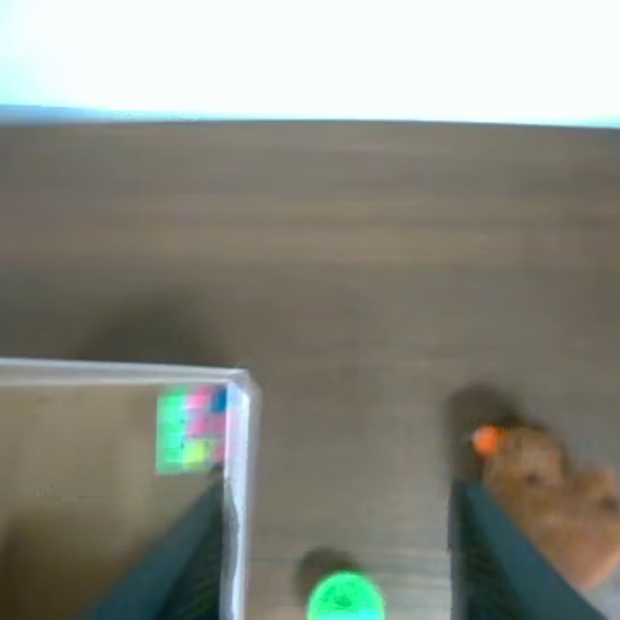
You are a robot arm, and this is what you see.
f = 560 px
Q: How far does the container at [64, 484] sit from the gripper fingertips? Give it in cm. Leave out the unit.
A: 42.6
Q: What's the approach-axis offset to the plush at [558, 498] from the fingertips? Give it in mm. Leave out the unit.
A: 224
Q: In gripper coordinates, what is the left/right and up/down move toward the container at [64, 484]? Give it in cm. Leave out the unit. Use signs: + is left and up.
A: (21.3, -24.5)
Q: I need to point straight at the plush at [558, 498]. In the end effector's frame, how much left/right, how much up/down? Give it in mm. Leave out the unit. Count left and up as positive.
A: (-159, -207)
